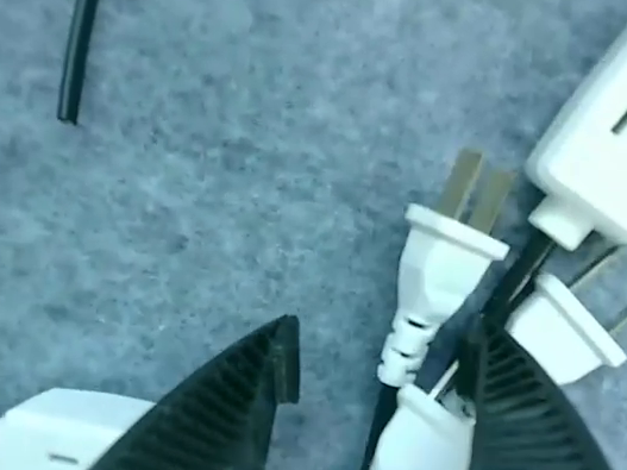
Depth of the point at 305,17 from the viewer (cm)? Reply in plain English.
Looking through the camera, the point at 305,17 is about 13.4 cm away.
Which one is closer up, the point at 133,58 or the point at 174,456? Reply in plain English.
The nearer to the camera, of the point at 133,58 and the point at 174,456, is the point at 174,456.
If I'm looking through this camera, how far away is the point at 516,189 (cm)? Reply in plain English.
The distance from the camera to the point at 516,189 comes out to 13.5 cm.
Less than 27 cm from the camera: is that where the point at 145,320 is? Answer yes or no.
Yes.
Compute the norm of the vector from the point at 145,320 to the point at 305,17. Answer in cm. Reply in plain English.
Between the point at 145,320 and the point at 305,17, the distance is 8.9 cm.
how about the point at 604,399, is it farther than 20 cm from the camera
Answer yes or no.
No.
Checking: how far is the point at 386,398 from my camera right now (cm)? Reply in plain English.
By my estimate, the point at 386,398 is 13.5 cm from the camera.
